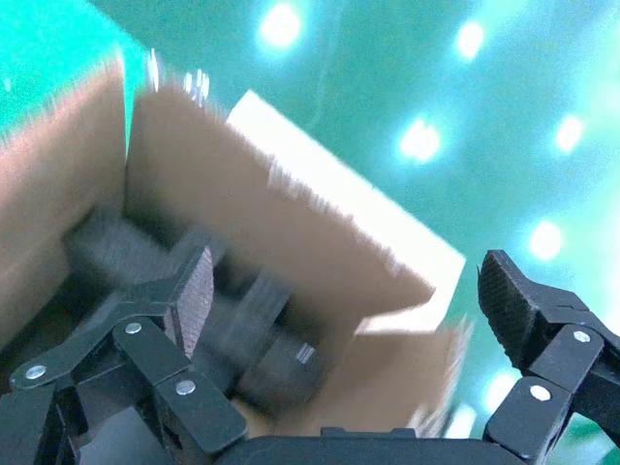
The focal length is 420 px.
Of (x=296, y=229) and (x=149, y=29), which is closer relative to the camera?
(x=296, y=229)

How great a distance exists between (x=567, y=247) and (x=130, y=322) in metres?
0.670

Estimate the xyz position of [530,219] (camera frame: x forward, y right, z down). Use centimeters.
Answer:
(60.6, 32.2, -1.9)

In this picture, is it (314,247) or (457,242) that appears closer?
(314,247)

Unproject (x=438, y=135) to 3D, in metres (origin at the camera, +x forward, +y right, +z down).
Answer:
(0.580, 0.178, -0.134)

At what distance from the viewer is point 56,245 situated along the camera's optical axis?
30.8 cm

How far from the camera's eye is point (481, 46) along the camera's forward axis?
644 mm

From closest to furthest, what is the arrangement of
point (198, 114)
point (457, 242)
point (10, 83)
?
point (198, 114) < point (10, 83) < point (457, 242)

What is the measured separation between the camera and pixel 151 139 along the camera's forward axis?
0.295 meters

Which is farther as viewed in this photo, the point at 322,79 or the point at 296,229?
the point at 322,79

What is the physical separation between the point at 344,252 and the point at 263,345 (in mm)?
92

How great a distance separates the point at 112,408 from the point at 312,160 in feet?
1.408

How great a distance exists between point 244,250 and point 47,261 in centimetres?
14.2

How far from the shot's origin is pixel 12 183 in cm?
22.2

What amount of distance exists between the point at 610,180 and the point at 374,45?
455 millimetres

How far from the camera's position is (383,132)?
0.550 meters

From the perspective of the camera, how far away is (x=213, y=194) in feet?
1.011

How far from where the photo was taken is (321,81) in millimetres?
534

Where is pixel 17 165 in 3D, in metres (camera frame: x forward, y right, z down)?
(0.217, -0.148, -0.034)

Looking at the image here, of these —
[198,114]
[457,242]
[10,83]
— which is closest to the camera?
[198,114]

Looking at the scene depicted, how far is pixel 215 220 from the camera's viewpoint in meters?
0.325

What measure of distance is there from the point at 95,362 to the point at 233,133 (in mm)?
192

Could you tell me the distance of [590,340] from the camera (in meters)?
0.097
